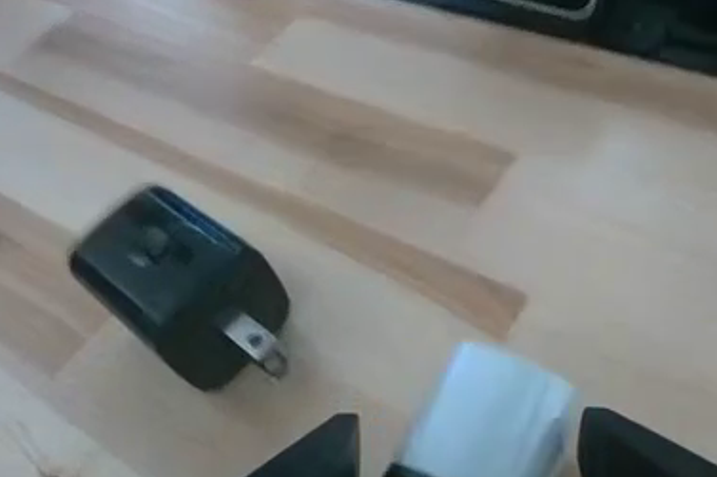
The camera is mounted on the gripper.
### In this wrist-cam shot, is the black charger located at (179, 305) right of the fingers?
no

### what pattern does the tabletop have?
It has lighter and darker wood strips joined together like butcher block.

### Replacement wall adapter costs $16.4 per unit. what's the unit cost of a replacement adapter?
$16.4 per unit

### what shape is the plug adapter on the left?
It's a chunky block with rounded corners.

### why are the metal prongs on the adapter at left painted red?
They aren't red, the visible metal is silver.

